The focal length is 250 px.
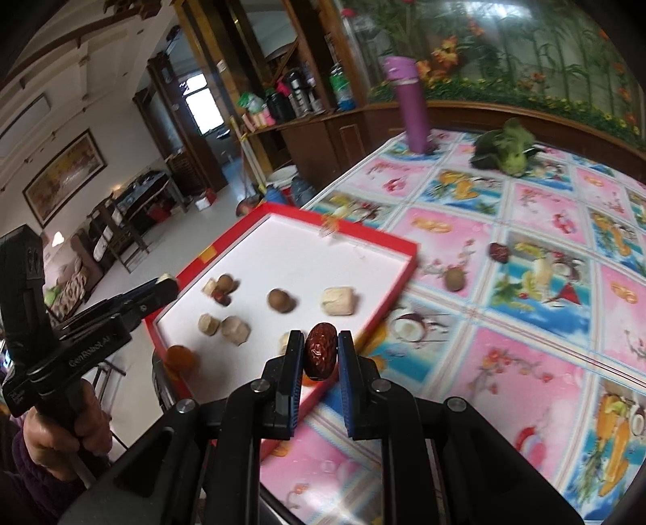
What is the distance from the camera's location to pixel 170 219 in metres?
3.350

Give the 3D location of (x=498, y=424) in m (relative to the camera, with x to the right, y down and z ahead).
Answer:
(0.130, 0.110, 0.120)

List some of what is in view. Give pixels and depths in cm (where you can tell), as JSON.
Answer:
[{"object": "red date", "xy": [319, 349], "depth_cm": 11.6}, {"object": "red tray", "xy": [397, 278]}]

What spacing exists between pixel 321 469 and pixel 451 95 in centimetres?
145.6

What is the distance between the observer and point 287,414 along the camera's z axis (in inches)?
2.69

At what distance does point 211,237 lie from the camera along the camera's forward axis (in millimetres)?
2268

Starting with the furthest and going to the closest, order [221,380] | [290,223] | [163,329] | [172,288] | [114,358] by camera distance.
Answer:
[114,358], [290,223], [163,329], [221,380], [172,288]

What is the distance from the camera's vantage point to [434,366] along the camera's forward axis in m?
0.175

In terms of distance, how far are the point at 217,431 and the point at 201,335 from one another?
0.739 feet

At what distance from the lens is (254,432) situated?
5.9 cm

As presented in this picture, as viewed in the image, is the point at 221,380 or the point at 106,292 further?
the point at 106,292

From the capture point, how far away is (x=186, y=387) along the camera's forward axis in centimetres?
20.9

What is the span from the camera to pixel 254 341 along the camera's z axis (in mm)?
238

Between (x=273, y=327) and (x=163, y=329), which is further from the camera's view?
(x=163, y=329)

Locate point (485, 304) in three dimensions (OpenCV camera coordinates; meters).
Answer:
(0.155, 0.029, 0.195)

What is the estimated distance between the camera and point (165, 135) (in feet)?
11.150

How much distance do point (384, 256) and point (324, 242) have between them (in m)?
0.084

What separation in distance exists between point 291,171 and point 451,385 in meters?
1.942
